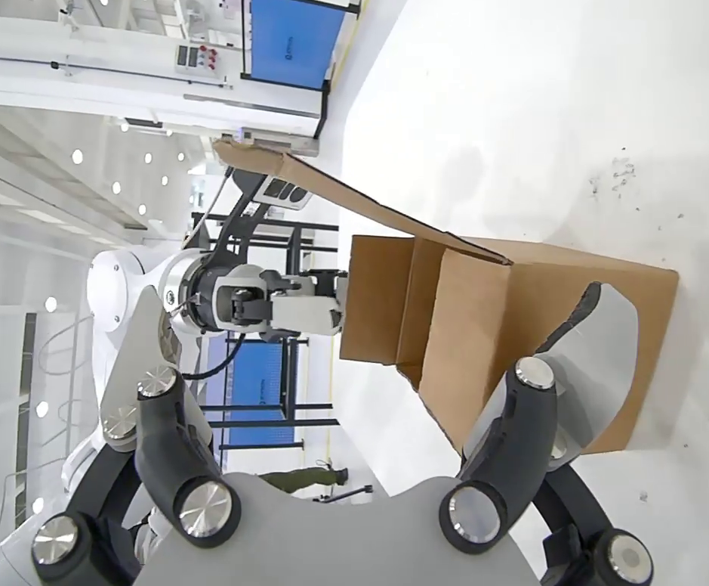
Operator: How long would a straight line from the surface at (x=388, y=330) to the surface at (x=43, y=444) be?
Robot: 592.8 cm
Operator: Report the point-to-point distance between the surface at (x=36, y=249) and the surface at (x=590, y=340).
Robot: 579.1 cm
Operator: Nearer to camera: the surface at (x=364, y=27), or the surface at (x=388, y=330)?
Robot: The surface at (x=388, y=330)
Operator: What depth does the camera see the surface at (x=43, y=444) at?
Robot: 440.1 cm
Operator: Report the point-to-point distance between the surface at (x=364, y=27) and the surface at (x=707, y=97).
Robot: 356.9 cm
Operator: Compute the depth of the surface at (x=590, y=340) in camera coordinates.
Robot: 7.8 cm
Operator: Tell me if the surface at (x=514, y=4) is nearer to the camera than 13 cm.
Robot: No
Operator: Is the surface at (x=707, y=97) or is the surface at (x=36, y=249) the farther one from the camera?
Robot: The surface at (x=36, y=249)
